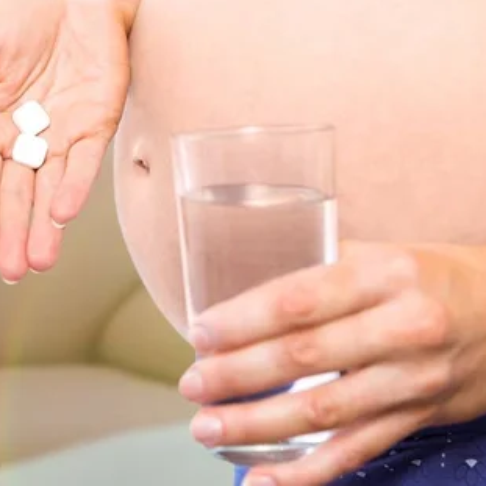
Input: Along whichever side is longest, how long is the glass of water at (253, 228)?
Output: 135 millimetres
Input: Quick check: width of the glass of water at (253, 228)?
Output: 64 millimetres
